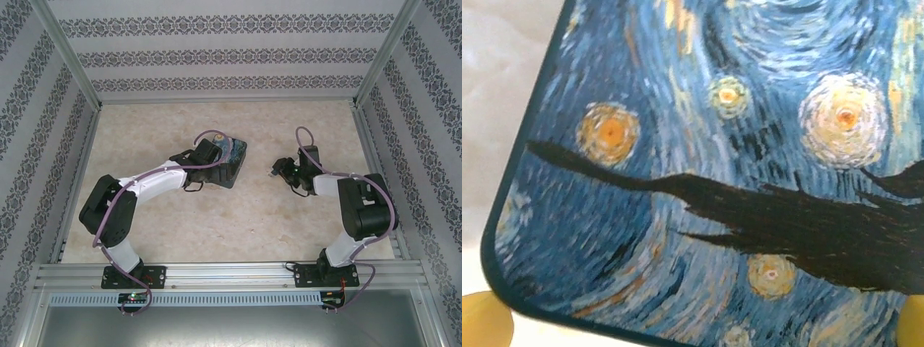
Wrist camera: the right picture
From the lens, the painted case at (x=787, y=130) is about 9.4 centimetres away.
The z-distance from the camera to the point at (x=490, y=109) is 14.7 centimetres.
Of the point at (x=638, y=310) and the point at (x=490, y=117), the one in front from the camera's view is the point at (x=638, y=310).
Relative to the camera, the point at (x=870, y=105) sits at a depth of 9.5 centimetres.
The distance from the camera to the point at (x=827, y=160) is 9.4 centimetres.
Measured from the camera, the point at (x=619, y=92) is 9.2 centimetres away.
